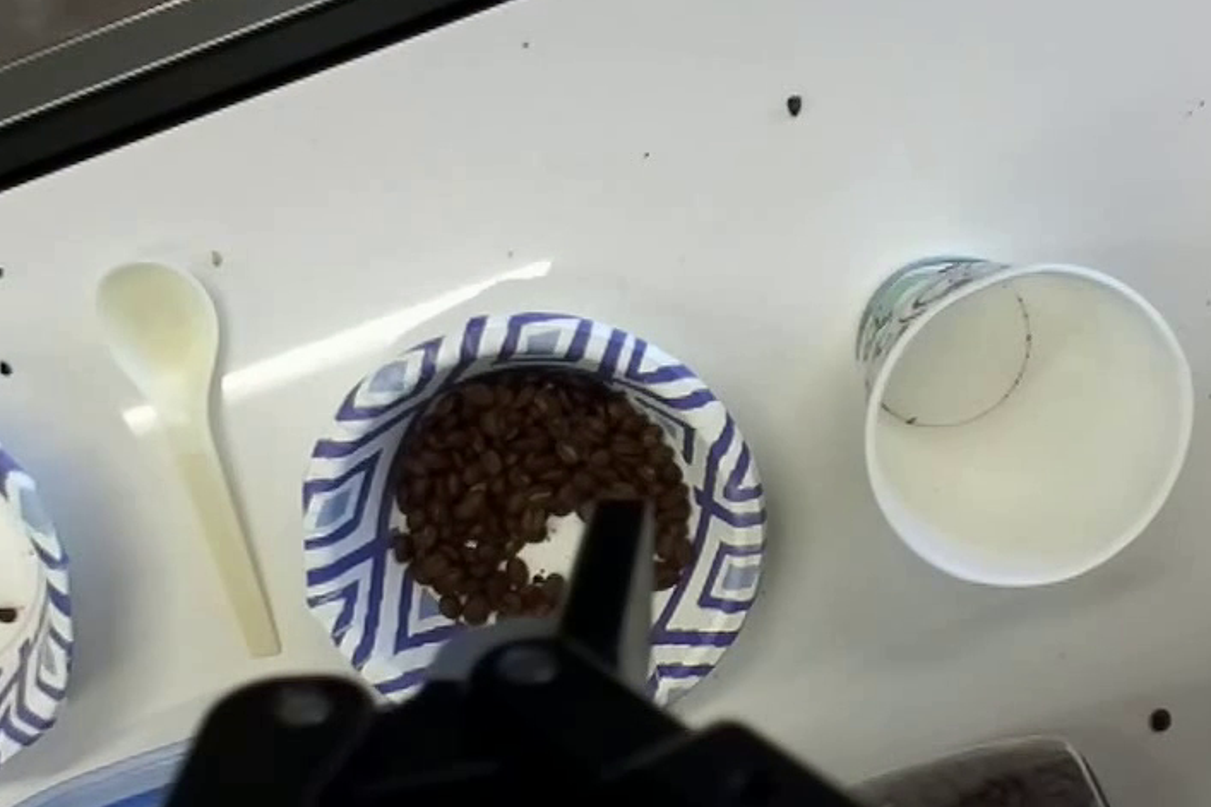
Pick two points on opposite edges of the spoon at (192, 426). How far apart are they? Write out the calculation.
Actual span: about 14.2 cm
Opposite edges: (139, 263), (268, 657)
Span in the image = sqrt((268 - 139)^2 + (657 - 263)^2) = 415 px
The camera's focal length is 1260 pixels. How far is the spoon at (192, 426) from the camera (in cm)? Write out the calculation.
Depth = focal length * actual span / span in the image = 1260 * 14.2 / 415 = 43.1 cm
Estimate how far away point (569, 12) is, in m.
0.401
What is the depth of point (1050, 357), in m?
0.434
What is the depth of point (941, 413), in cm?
43.6
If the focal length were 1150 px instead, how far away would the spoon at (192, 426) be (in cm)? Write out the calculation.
Depth = focal length * actual span / span in the image = 1150 * 14.2 / 415 = 39.3 cm
